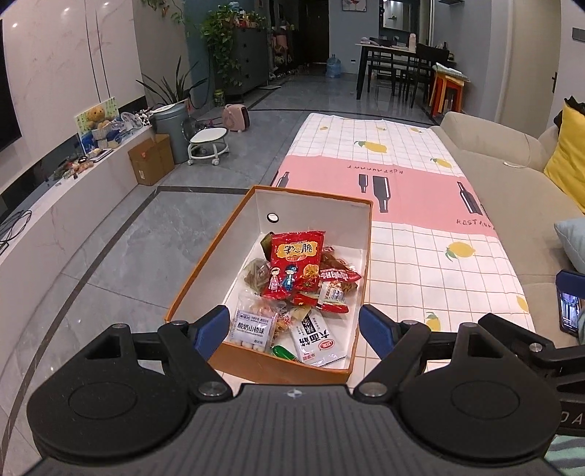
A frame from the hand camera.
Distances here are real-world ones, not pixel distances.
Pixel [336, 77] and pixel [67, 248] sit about 184.9 inches from each other.
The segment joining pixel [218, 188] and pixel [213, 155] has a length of 13.2 inches.
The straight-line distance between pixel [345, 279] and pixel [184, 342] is 13.6 inches.
